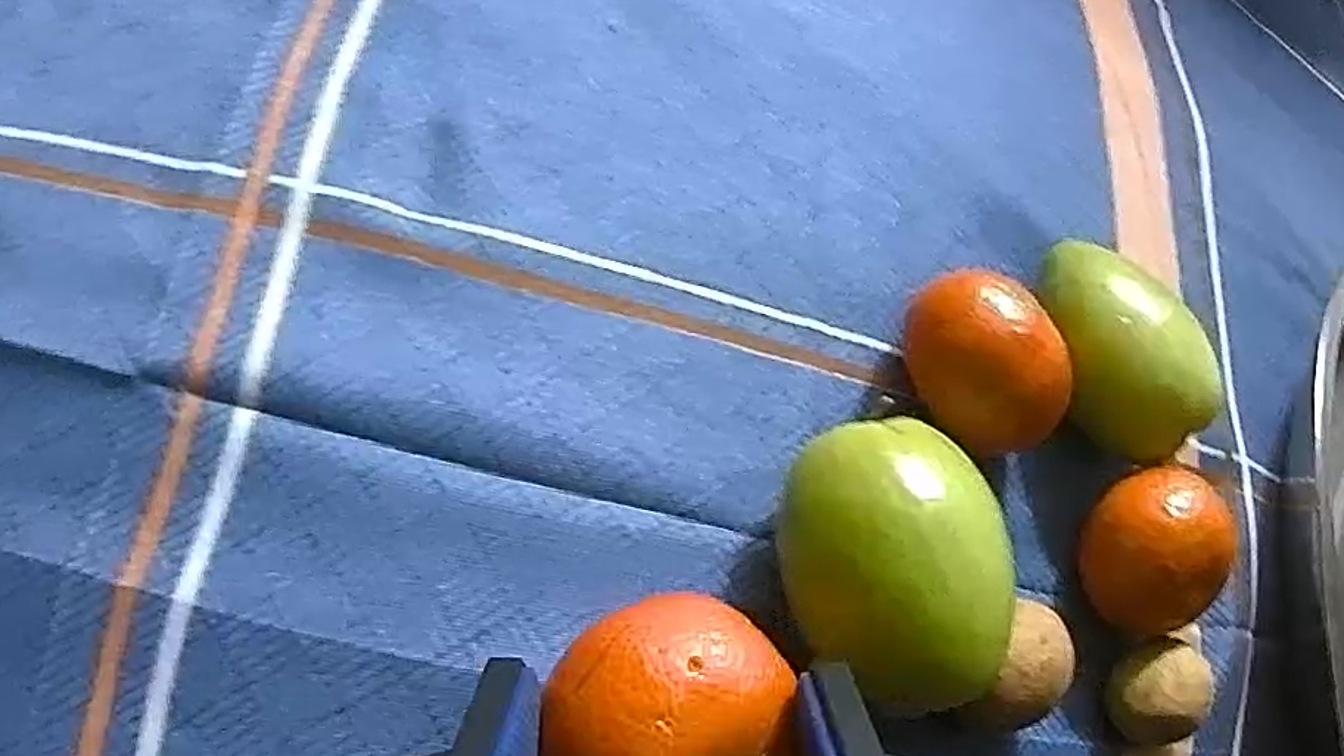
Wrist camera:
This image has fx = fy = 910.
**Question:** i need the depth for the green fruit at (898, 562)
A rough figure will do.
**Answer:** 13 centimeters.

